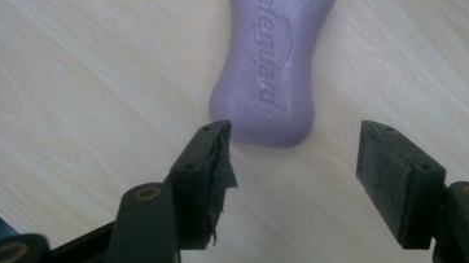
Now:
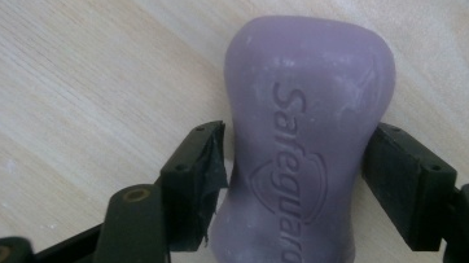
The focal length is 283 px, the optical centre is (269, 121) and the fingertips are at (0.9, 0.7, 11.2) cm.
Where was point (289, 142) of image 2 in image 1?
[267, 10]
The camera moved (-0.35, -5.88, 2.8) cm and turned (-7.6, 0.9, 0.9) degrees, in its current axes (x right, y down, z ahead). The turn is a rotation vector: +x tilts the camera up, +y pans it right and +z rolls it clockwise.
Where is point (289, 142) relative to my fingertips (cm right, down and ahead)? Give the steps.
In image 1: (267, 10)
Lens distortion: small
Without the rotation = (267, 10) rotated by (7.6, -0.9, -0.9) degrees = (260, -36)
Disparity in y = -36 - 142 = -178 px
Pixels from centre = -36 - 121 = -157 px
Depth = (focal length * move down - pixels from centre * move ahead) / disparity = (283 * (-5.88) - (-157) * 2.8) / (-178) = (-1664.04 - (-439.6)) / (-178) = -1224.44 / (-178) = 6.9 cm
Right of the camera = (x - centre x) * depth / focal length = (289 - 269) * 6.9 / 283 = 0.5 cm
Down from the camera = (y - centre y) * depth / focal length = (142 - 121) * 6.9 / 283 = 0.5 cm
Offset = (right, down, depth) - fingertips = (0.5, 0.5, 6.9) - (0.9, 0.7, 11.2) = (-0.4, -0.2, -4.3) cm
Between the fingers? maybe
